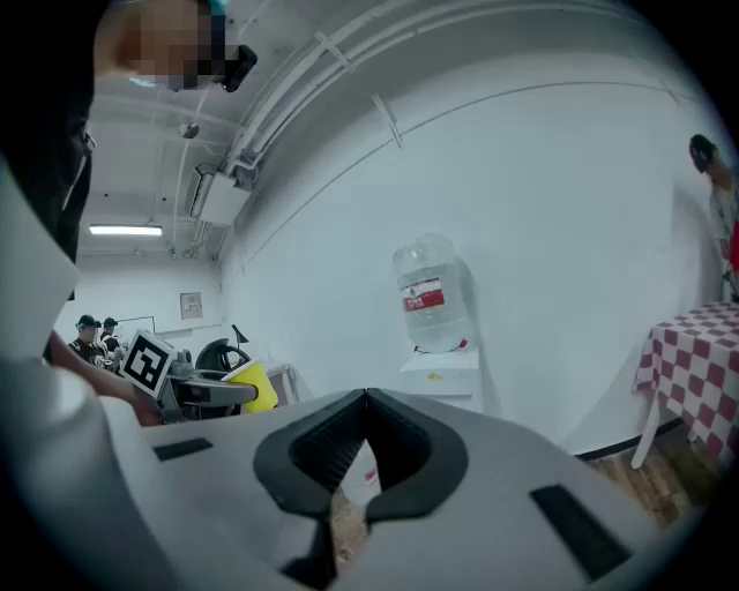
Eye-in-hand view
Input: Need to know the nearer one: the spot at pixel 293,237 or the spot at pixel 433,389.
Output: spot at pixel 433,389
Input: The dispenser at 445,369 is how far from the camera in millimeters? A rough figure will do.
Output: 542
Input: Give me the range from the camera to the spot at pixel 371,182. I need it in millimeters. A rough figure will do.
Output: 972
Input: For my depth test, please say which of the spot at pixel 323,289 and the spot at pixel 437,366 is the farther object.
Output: spot at pixel 323,289
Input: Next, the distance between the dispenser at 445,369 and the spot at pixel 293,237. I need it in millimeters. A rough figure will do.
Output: 1483
